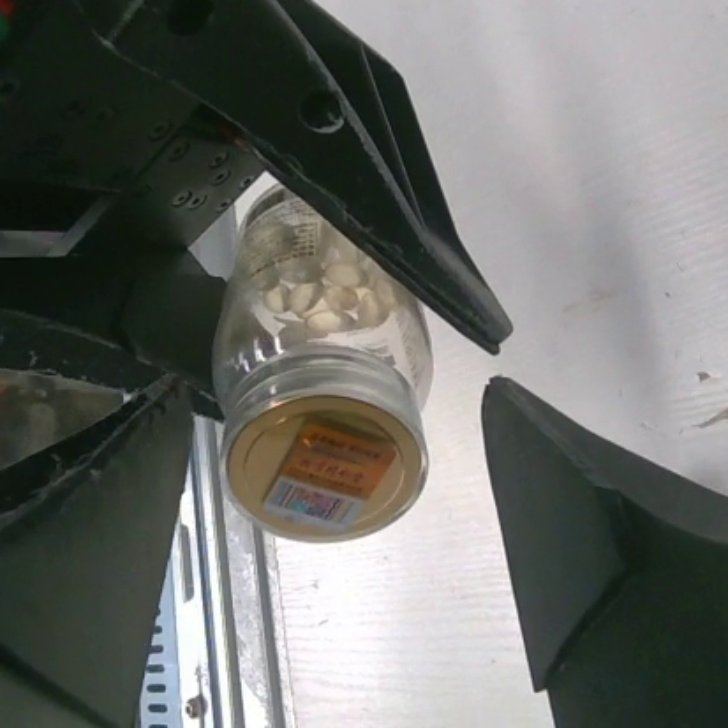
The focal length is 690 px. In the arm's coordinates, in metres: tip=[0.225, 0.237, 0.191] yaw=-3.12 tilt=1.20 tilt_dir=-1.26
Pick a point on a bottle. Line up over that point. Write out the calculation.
Bottle: at (325, 344)
Spot straight below the gripper: (338, 390)
Error right in the picture ≈ 0.008 m
Error up in the picture ≈ 0.007 m
Picture right, in the arm's axes = (cos(yaw), sin(yaw)) = (cos(-3.12), sin(-3.12)) = (-1.000, -0.022)
Picture up, in the arm's axes = (-sin(yaw), cos(yaw)) = (0.022, -1.000)
Move = error right × picture right + error up × picture up = 0.008 × (-1.000, -0.022) + 0.007 × (0.022, -1.000) = (-0.008, -0.007) m
New position = tip + move = (0.225, 0.237) + (-0.008, -0.007) = (0.217, 0.230) m
Distance to move = √((-0.008)² + (-0.007)²) = 0.011 m
Lined up already (within 0.02 m)? 0.011 < 0.02, so yes
